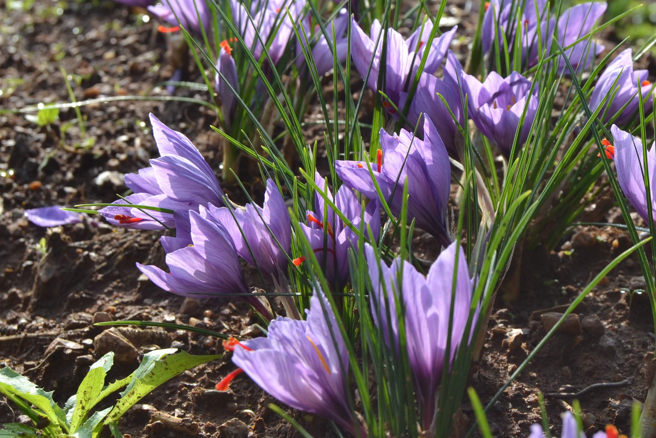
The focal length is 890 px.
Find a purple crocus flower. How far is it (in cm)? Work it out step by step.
Pixel: (426, 316)
Edge pixels: (431, 423), (444, 159)
Apparent size = √((444 - 431)² + (423 - 159)²) = 264 px
True size ≈ 7.7 cm
Depth = focal length × true size / apparent size = 890 × 7.7 / 264 = 26.0 cm
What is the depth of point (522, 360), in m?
0.354
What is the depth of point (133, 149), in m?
0.524
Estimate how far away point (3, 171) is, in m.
0.515
